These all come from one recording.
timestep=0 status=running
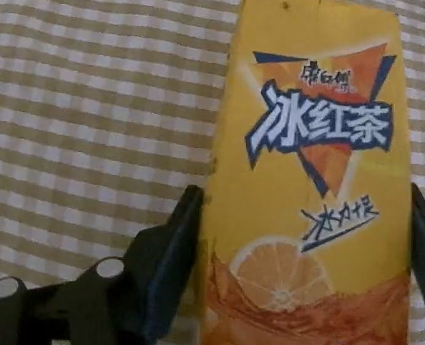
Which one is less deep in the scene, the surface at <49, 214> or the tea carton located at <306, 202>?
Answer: Should be the tea carton located at <306, 202>.
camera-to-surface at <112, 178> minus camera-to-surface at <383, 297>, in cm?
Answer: The surface at <112, 178> is farther by 4.3 centimeters.
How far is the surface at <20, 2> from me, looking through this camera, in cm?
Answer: That's 14.8 centimeters.
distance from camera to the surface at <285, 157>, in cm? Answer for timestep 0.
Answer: The depth is 10.1 centimeters.
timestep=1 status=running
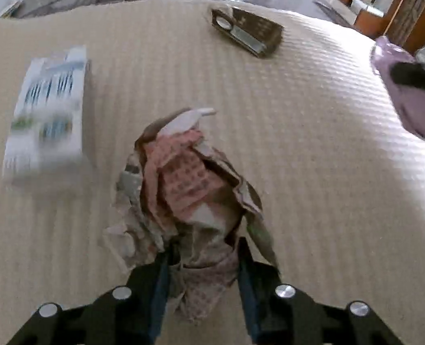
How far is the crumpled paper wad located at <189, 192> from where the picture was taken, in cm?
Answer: 9.9 centimeters from the camera.
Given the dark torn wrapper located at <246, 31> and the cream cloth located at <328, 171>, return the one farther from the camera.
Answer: The dark torn wrapper, it's more distant.
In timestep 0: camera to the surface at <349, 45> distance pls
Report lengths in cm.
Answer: The surface at <349, 45> sits about 10.8 centimeters away.
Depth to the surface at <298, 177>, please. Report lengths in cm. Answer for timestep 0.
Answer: It's 10.0 centimeters away.
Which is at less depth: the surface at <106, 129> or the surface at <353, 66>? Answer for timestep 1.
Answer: It's the surface at <106, 129>.
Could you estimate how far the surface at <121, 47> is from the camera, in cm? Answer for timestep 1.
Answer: It's about 22.0 centimeters away.
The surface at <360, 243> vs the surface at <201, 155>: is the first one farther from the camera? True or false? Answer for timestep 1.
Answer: True.
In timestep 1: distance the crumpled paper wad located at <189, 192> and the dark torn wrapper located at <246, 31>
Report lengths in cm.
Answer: My estimate is 20.4 centimeters.
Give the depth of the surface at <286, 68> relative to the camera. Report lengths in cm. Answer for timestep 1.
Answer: That's 22.8 centimeters.
